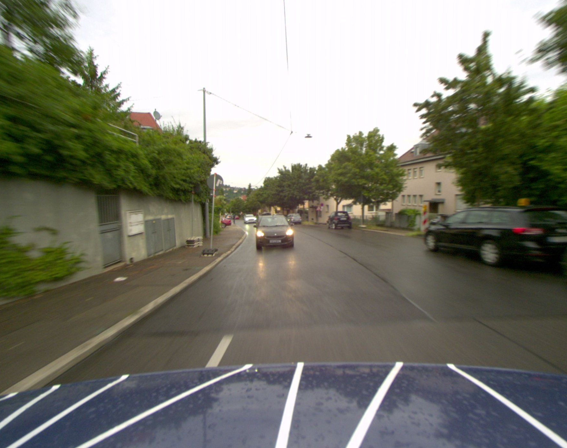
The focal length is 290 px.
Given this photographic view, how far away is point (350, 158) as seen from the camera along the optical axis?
25.9 meters

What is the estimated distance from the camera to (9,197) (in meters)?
5.36

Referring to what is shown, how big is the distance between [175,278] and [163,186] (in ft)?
13.2

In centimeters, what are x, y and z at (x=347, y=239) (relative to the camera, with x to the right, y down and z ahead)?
(363, 83, 1609)

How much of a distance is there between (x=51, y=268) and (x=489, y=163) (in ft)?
46.0

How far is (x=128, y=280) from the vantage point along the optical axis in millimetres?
7544

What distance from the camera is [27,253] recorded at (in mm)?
5637

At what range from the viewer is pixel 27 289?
5.52m

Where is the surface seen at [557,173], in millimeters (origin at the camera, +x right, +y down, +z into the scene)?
(10590, -1952, 10549)

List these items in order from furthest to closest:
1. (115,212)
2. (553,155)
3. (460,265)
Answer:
(553,155) → (115,212) → (460,265)

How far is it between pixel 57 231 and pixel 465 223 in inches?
392

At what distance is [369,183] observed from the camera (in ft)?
80.9

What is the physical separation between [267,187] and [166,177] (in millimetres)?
58409

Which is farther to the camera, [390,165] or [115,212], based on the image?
[390,165]

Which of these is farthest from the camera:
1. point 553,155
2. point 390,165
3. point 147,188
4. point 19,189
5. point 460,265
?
point 390,165

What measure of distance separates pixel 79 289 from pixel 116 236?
85.0 inches

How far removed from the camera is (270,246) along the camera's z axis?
12.3 metres

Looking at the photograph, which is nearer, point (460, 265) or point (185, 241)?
point (460, 265)

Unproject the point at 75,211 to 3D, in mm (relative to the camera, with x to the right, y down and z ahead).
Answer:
(-4650, -281, 6891)

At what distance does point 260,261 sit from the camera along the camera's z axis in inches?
401

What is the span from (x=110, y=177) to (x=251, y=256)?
5524 millimetres

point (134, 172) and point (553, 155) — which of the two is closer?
point (134, 172)

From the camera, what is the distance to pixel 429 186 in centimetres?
2903
